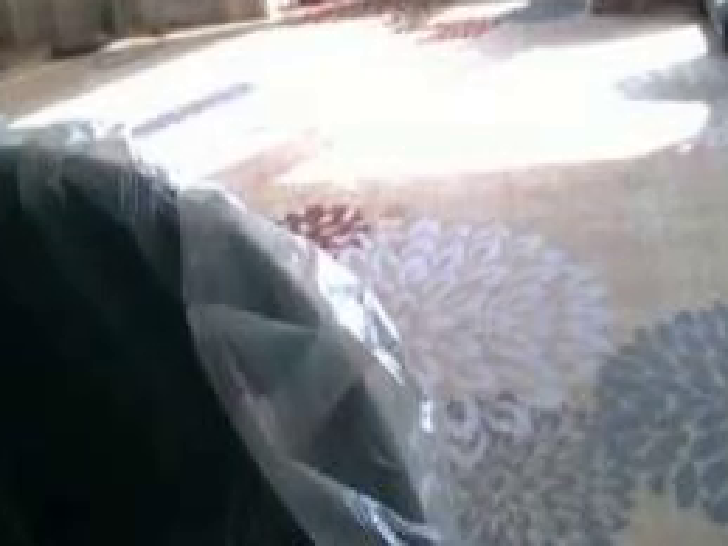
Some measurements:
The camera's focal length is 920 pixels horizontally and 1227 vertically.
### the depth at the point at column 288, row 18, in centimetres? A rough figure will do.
290 centimetres, roughly.

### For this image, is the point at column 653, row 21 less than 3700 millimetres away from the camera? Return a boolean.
true

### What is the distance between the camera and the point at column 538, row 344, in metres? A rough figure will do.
Roughly 1.19 metres from the viewpoint.

